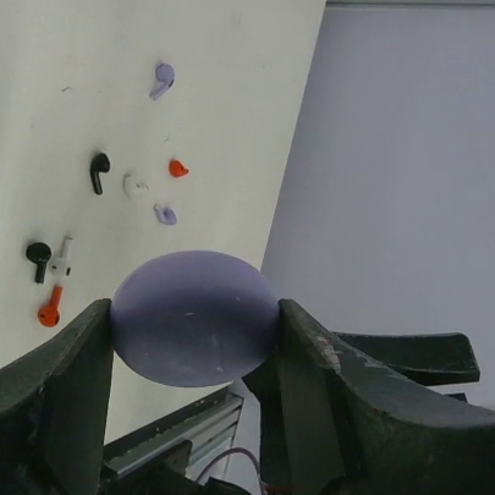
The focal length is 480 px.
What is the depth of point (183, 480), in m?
0.563
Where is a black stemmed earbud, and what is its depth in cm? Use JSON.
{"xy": [38, 252], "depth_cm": 33.0}
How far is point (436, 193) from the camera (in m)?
0.740
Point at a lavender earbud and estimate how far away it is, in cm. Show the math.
Pixel: (165, 75)
Opposite edges: (160, 97), (167, 63)
Span in pixels = sqrt((167 - 160)^2 + (97 - 63)^2) = 35 px
True span ≈ 2.9 cm
Distance from the camera = focal length * true span / span in pixels = 480 * 2.9 / 35 = 39.8 cm
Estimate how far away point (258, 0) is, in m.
0.549
